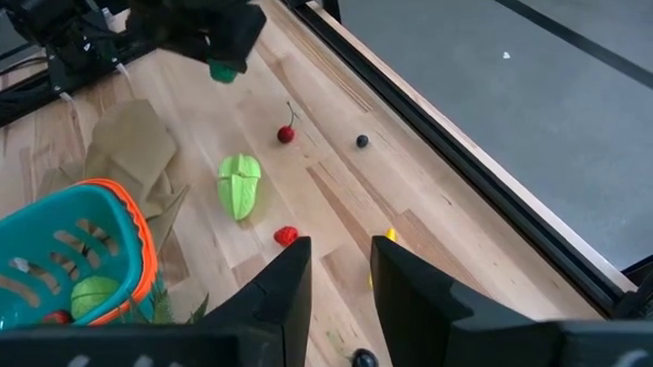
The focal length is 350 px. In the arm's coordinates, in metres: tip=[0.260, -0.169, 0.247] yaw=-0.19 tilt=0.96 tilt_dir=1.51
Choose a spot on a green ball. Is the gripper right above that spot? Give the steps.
Green ball: pixel (93, 291)
Spot straight below the gripper: (374, 363)
Gap right in the picture ≈ -0.281 m
Gap up in the picture ≈ 0.069 m
Picture right, in the arm's axes = (cos(yaw), sin(yaw)) = (cos(-0.19), sin(-0.19)) = (0.982, -0.189)
Picture up, in the arm's axes = (-sin(yaw), cos(yaw)) = (0.189, 0.982)
Move = gap right * picture right + gap up * picture up = -0.281 * (0.982, -0.189) + 0.069 * (0.189, 0.982) = (-0.263, 0.121) m
Target = tip + move = (0.260, -0.169) + (-0.263, 0.121) = (-0.003, -0.048) m
Length of the move = sqrt((-0.263)^2 + 0.121^2) = 0.289 m
Lined up (within 0.02 m)? 0.289 >= 0.02, so no
